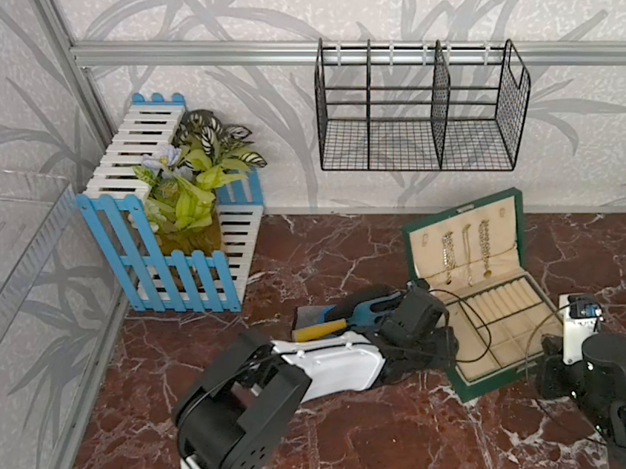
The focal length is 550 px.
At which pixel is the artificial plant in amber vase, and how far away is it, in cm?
(184, 181), 89.9 cm
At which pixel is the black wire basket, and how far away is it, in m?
(381, 107), 1.075 m
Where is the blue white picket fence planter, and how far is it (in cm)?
(114, 208), 86.7 cm
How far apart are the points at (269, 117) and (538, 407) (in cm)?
74.6
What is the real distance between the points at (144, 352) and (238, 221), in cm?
34.5
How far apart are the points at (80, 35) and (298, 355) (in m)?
0.755
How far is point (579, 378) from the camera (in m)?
0.687
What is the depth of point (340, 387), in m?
0.650
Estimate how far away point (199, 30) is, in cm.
94.9
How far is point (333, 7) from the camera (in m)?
0.923
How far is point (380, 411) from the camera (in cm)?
93.5
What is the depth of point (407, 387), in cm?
95.6
